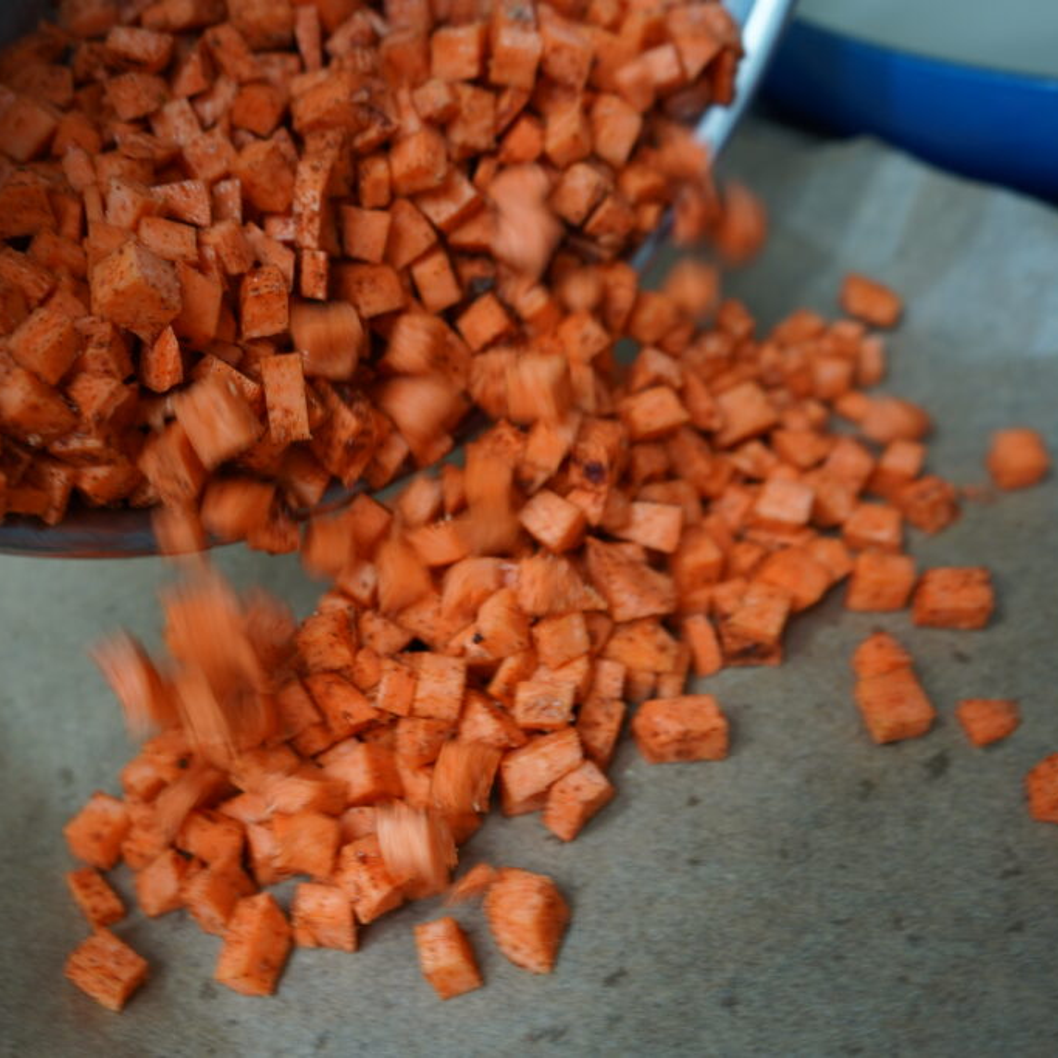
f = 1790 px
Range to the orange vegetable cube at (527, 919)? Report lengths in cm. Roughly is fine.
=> About 30cm.
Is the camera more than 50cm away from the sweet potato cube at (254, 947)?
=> no
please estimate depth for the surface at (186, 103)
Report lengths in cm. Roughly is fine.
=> That's 34cm.
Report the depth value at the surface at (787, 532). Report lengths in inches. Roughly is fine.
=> About 14in from the camera.
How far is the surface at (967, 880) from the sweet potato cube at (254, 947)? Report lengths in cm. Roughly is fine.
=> approx 12cm
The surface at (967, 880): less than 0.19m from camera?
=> no
